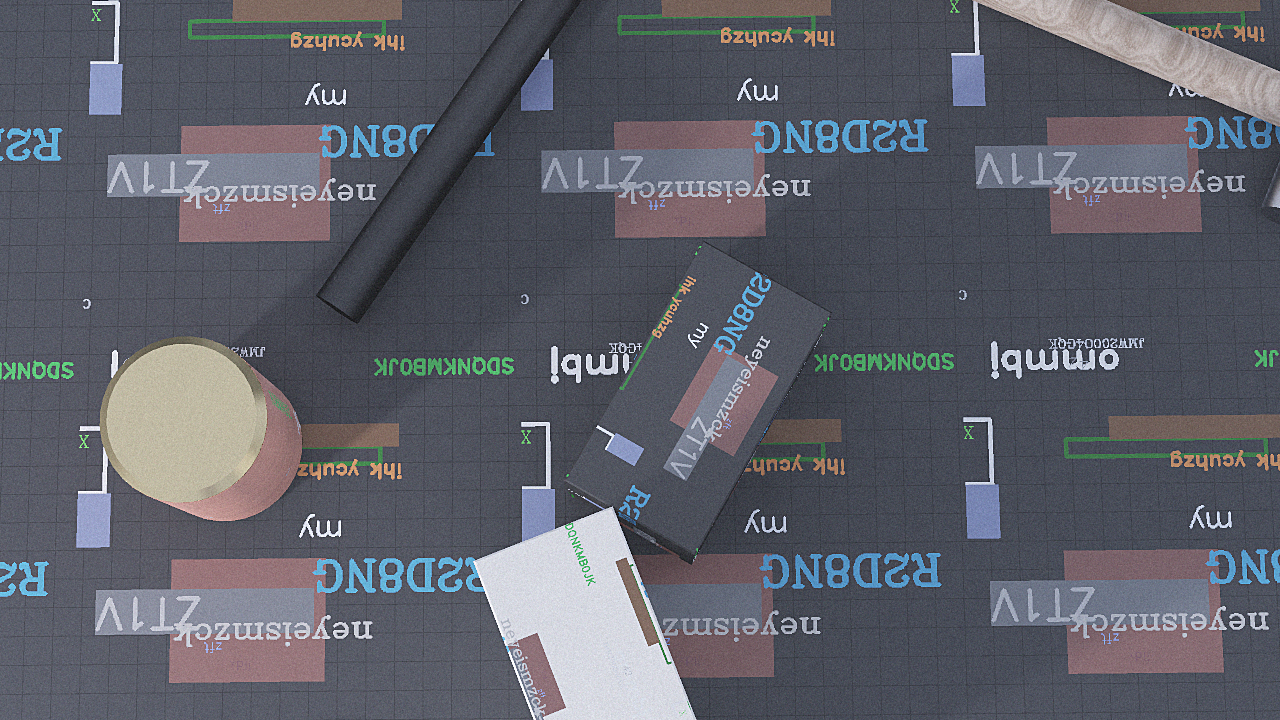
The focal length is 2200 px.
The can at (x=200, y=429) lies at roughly 966 millimeters from the camera.
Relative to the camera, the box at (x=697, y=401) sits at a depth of 1003 millimeters.
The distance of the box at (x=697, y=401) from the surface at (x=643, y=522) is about 60 millimeters.
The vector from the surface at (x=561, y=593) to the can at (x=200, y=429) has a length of 203 millimeters.
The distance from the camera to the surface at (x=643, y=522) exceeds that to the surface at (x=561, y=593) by 135 millimeters.
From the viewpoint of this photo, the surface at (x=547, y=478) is 1073 millimeters away.
